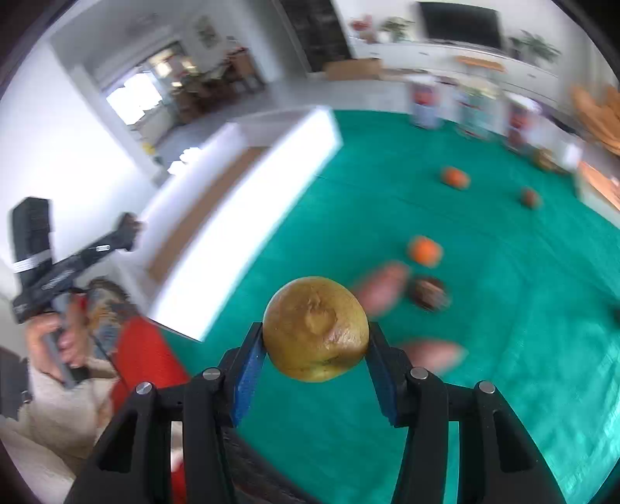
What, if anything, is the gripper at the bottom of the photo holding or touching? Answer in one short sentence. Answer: It is holding a round, yellow-brown fruit between its two fingertips.
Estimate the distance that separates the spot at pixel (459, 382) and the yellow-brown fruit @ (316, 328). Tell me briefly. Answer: roughly 19.8 cm
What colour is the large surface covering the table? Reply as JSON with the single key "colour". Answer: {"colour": "green"}
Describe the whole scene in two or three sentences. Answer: A wide-angle view looks past a black gripper over a green-covered table, with several fruits or vegetables scattered on it and some containers at the far end. A white open box stands on the left, near a person's hand gripping a black device. Beyond the table is a bright room with a dark screen on a white cabinet and some plants.
